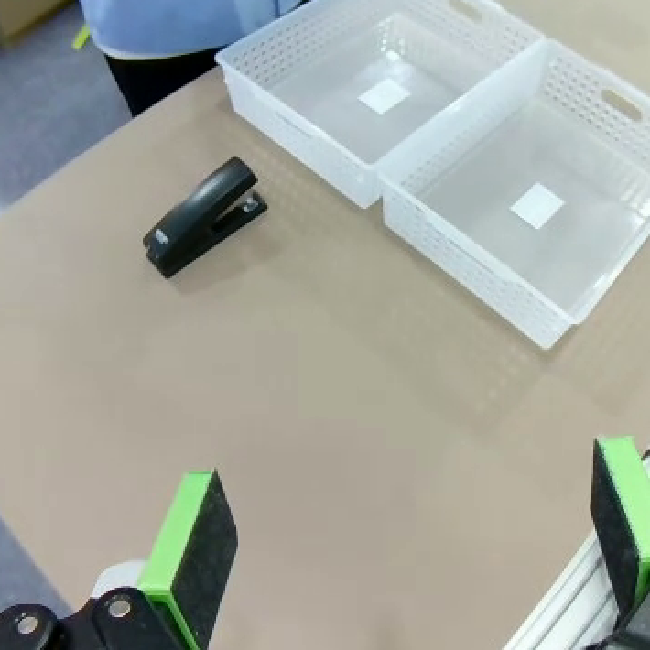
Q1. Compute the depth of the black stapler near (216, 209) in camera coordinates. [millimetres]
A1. 565

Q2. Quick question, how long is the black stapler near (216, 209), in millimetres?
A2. 116

